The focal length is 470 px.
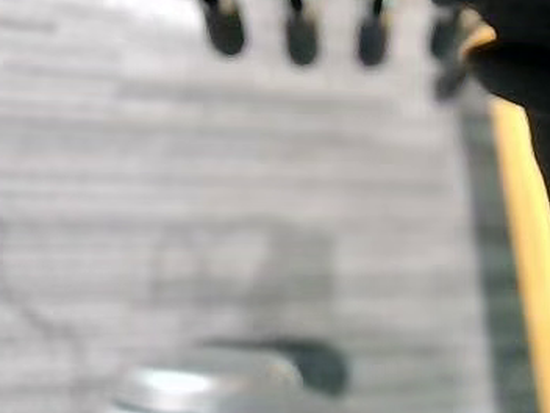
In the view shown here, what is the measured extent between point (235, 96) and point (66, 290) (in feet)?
1.006

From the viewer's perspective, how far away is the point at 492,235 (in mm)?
661

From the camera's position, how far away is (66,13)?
0.632 metres

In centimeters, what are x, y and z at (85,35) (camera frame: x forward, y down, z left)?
(62.8, -22.5, 24.7)

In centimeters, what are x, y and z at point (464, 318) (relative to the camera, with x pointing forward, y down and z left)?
(62.0, 14.5, -25.0)

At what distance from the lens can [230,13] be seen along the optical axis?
162 millimetres

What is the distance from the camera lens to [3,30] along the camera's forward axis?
61.1cm

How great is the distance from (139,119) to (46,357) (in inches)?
11.02

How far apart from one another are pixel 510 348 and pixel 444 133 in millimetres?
306

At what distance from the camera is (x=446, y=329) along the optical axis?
61.3cm

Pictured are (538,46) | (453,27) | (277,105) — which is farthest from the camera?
(277,105)

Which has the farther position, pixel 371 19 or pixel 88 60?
pixel 88 60

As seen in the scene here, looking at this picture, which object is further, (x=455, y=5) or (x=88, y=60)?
(x=88, y=60)

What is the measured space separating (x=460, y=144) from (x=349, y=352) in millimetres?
344

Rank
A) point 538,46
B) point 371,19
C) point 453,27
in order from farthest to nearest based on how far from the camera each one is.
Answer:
1. point 453,27
2. point 371,19
3. point 538,46

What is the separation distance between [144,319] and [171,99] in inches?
10.71

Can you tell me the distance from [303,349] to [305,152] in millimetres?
247

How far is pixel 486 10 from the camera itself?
6.0 centimetres

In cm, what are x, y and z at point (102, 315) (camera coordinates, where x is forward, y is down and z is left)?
(54.7, 11.4, 18.3)

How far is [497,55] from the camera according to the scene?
0.066 meters

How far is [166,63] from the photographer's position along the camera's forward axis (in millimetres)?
637

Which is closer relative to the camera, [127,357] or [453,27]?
[453,27]

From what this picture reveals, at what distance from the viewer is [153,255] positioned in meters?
0.571
